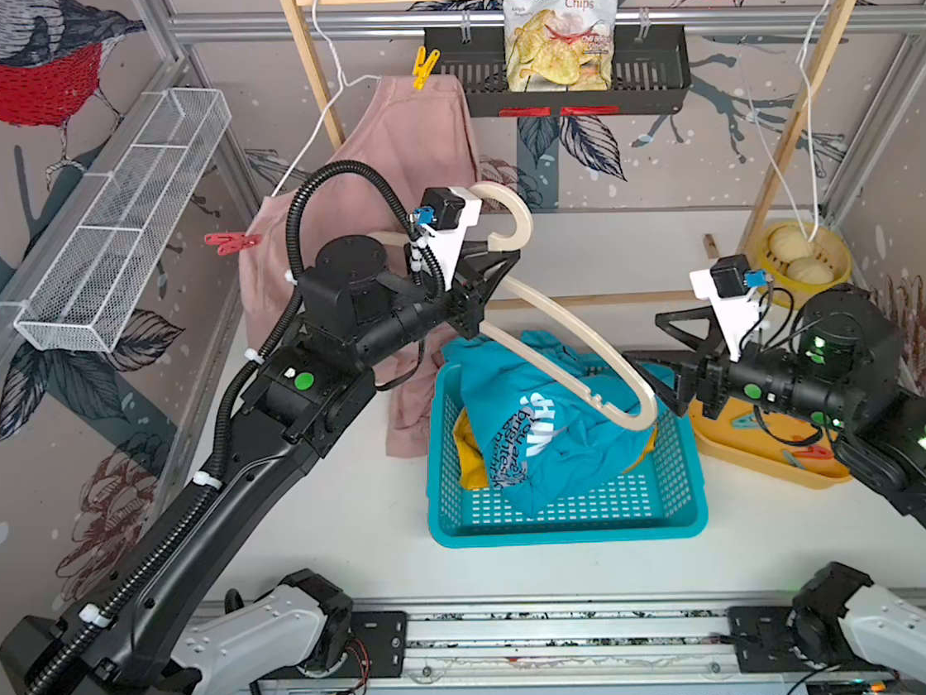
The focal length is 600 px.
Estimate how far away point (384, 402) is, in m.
0.95
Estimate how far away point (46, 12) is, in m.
0.74
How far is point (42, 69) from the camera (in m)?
0.73
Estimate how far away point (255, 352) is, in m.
0.52
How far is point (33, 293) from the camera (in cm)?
65.6
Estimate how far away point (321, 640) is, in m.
0.64
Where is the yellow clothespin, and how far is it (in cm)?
(424, 64), 78.3 cm
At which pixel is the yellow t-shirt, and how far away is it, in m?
(470, 445), 0.854 m
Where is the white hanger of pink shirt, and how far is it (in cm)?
(346, 80), 68.3 cm
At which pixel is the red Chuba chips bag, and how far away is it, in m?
(553, 45), 0.871 m
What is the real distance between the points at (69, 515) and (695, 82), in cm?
114.8
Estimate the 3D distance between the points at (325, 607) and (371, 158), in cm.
51.4
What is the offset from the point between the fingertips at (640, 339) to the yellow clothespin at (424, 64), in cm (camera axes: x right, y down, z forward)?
-25.1, -34.0, 14.4
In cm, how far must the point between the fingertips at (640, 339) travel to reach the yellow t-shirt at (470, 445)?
34.1
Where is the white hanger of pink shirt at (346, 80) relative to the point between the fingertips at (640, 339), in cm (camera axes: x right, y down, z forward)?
-32.5, -28.9, 4.4
